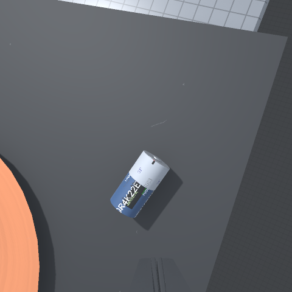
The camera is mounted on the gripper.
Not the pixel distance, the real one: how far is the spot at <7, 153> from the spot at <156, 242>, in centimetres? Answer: Approx. 17.5 centimetres
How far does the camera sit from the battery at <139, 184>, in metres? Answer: Approx. 0.211 metres
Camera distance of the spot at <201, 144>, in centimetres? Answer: Approx. 22.5 centimetres
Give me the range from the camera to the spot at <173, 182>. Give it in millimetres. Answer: Approx. 230 millimetres
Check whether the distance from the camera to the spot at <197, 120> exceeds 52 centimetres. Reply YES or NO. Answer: NO
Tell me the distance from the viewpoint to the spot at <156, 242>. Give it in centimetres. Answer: Approx. 23.2 centimetres
